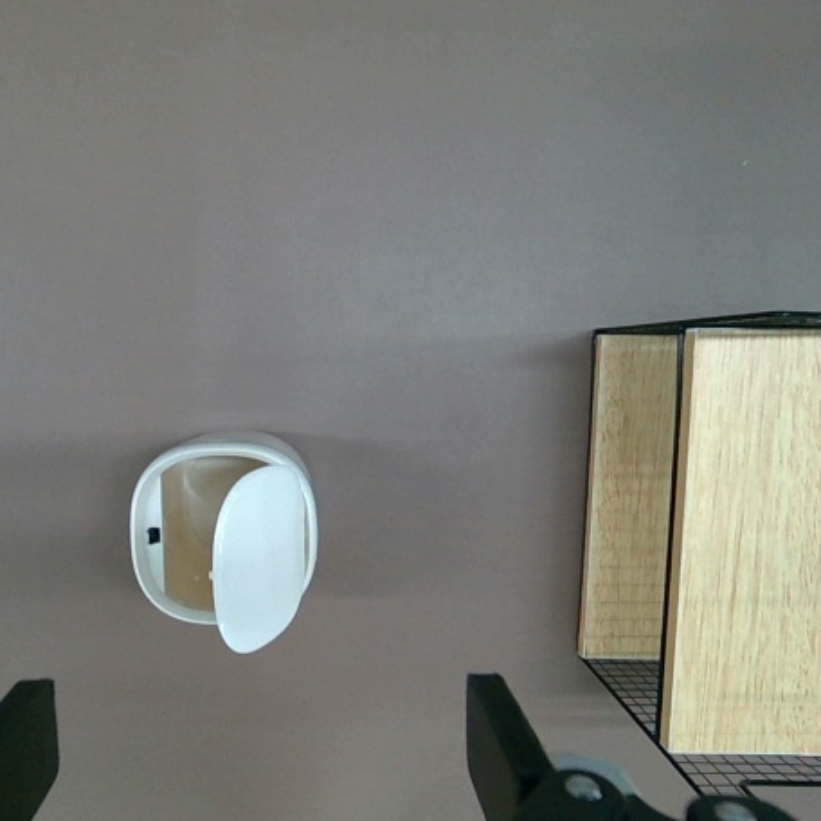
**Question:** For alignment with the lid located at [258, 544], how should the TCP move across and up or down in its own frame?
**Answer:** left: 3.0 centimeters; down: 6.8 centimeters

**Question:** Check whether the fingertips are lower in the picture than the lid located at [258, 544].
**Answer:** yes

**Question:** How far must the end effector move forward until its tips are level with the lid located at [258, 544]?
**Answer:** 33.0 centimeters

